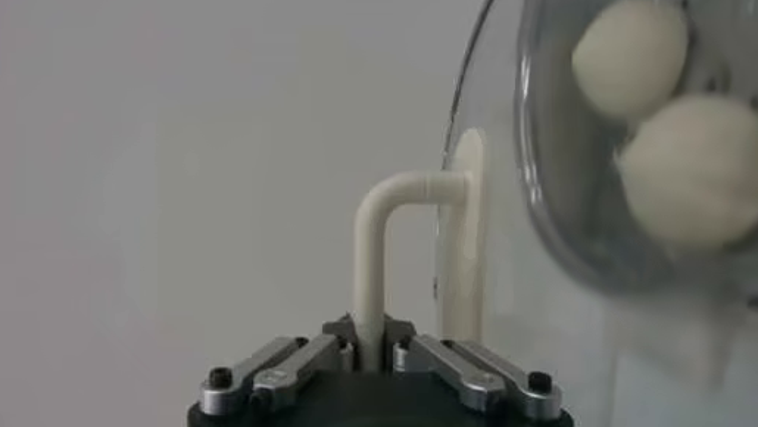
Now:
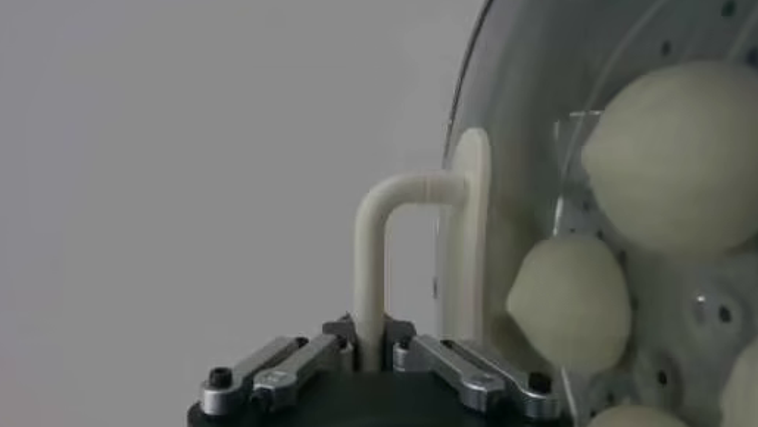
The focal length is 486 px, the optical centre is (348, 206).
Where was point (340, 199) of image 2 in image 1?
[406, 42]
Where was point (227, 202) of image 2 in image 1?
[302, 39]
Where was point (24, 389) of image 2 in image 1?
[113, 200]
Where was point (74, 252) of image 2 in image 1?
[162, 79]
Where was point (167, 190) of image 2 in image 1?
[247, 26]
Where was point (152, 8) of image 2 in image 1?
out of view
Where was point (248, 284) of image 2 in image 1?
[316, 118]
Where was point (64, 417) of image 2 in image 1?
[147, 228]
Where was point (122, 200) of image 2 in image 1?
[207, 34]
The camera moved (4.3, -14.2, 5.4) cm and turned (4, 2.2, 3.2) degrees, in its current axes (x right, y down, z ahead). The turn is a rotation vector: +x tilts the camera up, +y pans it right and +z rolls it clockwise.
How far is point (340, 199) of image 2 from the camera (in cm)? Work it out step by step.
In image 1: (406, 42)
Lens distortion: small
With the camera's turn undone = (406, 42) rotated by (-4, -2.2, -3.2) degrees = (378, 77)
Parallax in y = 77 - 199 = -122 px
Pixels from centre = 77 - 206 = -129 px
Depth = (focal length × move down - pixels from centre × move ahead) / parallax = (486 × (-14.2) - (-129) × 5.4) / (-122) = (-6901.2 - (-696.6)) / (-122) = -6204.6 / (-122) = 50.9 cm
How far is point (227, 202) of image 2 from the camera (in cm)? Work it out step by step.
In image 1: (302, 39)
Lens distortion: small
With the camera's turn undone = (302, 39) rotated by (-4, -2.2, -3.2) degrees = (276, 79)
Parallax in y = 79 - 202 = -123 px
Pixels from centre = 79 - 206 = -127 px
Depth = (focal length × move down - pixels from centre × move ahead) / parallax = (486 × (-14.2) - (-127) × 5.4) / (-123) = (-6901.2 - (-685.8)) / (-123) = -6215.4 / (-123) = 50.5 cm
